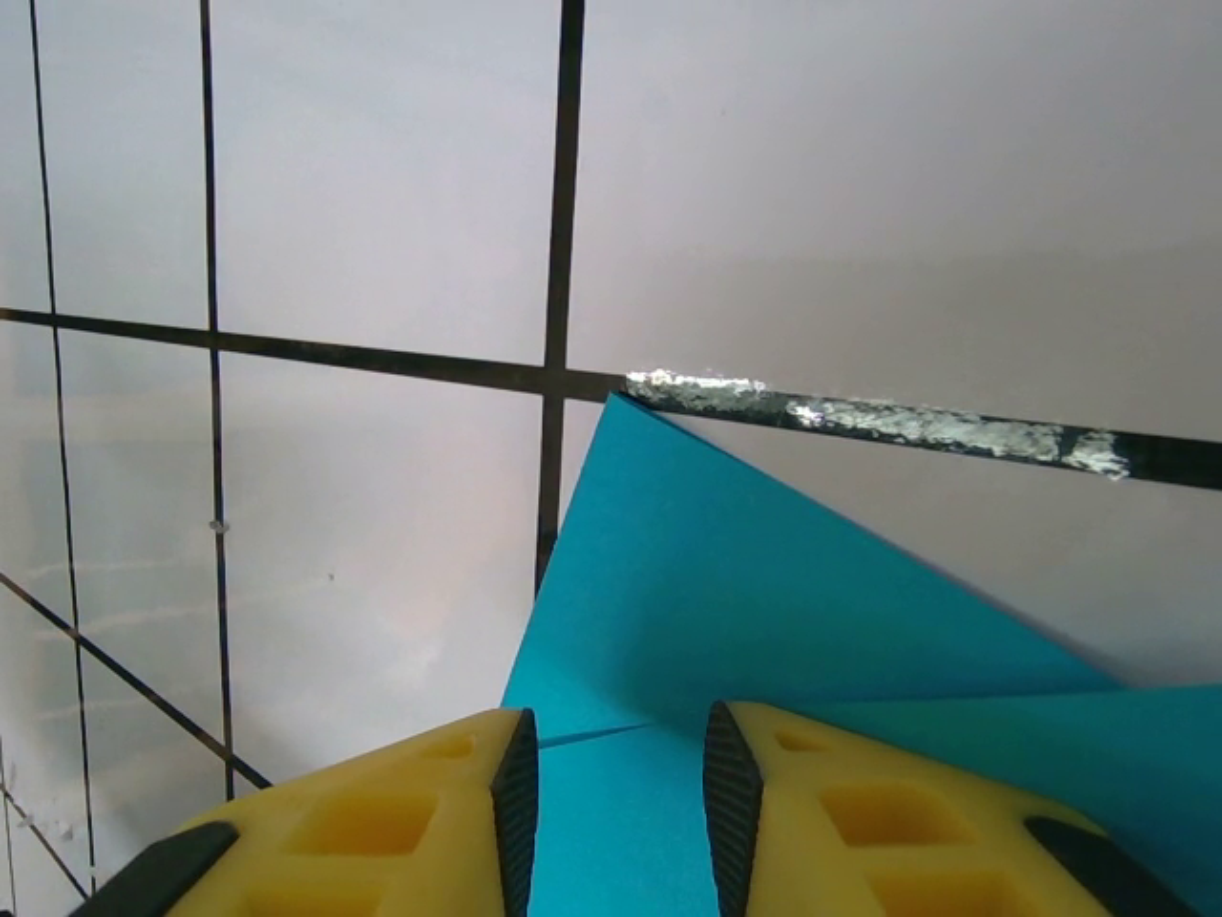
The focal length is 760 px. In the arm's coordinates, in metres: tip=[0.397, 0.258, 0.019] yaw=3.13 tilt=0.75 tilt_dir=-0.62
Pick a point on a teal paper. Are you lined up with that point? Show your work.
Teal paper: pixel (701, 583)
Going straight down, the gripper lands at: (655, 728)
Error right in the picture ~ 0.008 m
Error up in the picture ~ 0.020 m
Picture right, in the arm's axes = (cos(yaw), sin(yaw)) = (cos(3.13), sin(3.13)) = (-1.000, 0.012)
Picture up, in the arm's axes = (-sin(yaw), cos(yaw)) = (-0.012, -1.000)
Move = error right * picture right + error up * picture up = 0.008 * (-1.000, 0.012) + 0.020 * (-0.012, -1.000) = (-0.008, -0.020) m
Goal = tip + move = (0.397, 0.258) + (-0.008, -0.020) = (0.389, 0.238) m
Distance to move = sqrt((-0.008)**2 + (-0.020)**2) = 0.022 m
Lined up (within 0.02 m)? 0.022 >= 0.02, so no
